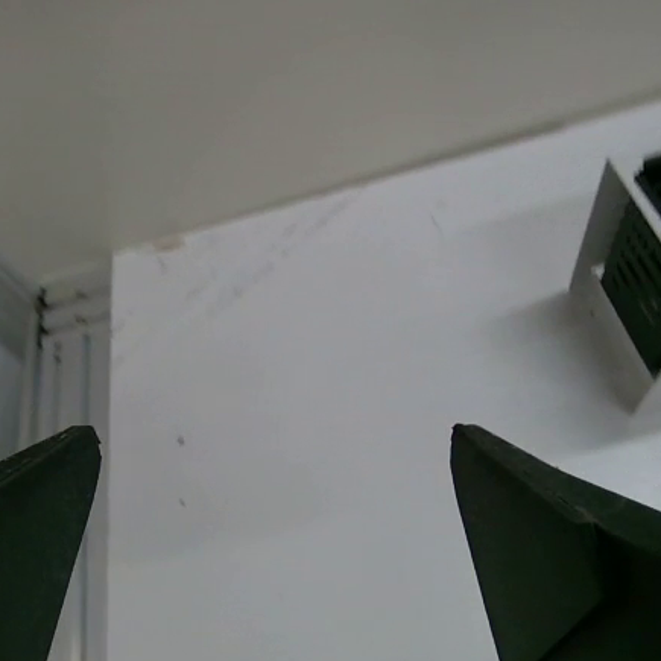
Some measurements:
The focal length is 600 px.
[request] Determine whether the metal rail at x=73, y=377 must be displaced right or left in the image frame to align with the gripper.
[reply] Right
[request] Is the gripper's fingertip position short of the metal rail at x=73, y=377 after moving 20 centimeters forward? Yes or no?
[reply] Yes
